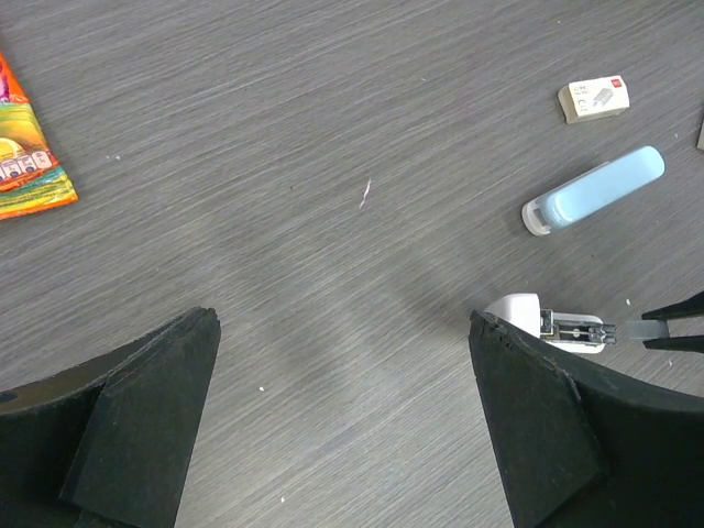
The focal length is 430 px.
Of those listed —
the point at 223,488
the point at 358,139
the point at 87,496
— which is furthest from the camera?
the point at 358,139

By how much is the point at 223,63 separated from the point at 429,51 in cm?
16.8

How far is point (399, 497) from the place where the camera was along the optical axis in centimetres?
29.6

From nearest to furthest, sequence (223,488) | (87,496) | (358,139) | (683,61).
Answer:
(87,496) < (223,488) < (358,139) < (683,61)

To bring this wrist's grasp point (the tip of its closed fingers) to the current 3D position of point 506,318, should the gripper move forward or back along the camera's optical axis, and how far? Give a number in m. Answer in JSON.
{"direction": "forward", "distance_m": 0.073}

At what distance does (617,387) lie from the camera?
0.263 ft

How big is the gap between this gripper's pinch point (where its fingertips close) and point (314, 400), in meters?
0.165

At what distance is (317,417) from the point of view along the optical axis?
0.293m

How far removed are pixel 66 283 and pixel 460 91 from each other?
0.327 m

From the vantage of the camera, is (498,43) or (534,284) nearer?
(534,284)

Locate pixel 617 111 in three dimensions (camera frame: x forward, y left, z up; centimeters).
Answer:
(37.9, -23.5, 13.7)

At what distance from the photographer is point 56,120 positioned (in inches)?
11.42

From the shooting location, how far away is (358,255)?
1.044 ft

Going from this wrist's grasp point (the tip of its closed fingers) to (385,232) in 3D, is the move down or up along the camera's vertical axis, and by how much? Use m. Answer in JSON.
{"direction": "up", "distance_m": 0.043}

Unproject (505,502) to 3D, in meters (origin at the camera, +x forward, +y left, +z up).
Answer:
(0.310, -0.110, -0.171)

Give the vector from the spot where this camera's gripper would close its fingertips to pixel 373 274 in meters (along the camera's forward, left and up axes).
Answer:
(0.169, -0.018, 0.012)

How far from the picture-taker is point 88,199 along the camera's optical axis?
0.939ft

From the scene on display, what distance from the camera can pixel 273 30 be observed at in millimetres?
334

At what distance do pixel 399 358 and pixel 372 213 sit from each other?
0.108m

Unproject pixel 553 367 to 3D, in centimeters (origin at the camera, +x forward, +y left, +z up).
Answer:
(9.2, -4.3, -2.2)

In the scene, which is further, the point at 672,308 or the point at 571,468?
the point at 672,308

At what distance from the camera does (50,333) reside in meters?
0.269

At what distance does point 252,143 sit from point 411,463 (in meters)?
0.256

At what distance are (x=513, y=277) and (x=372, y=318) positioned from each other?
120 mm

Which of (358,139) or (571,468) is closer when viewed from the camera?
(571,468)

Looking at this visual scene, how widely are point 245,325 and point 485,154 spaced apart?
0.763 ft

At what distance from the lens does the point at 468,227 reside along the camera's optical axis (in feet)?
1.116
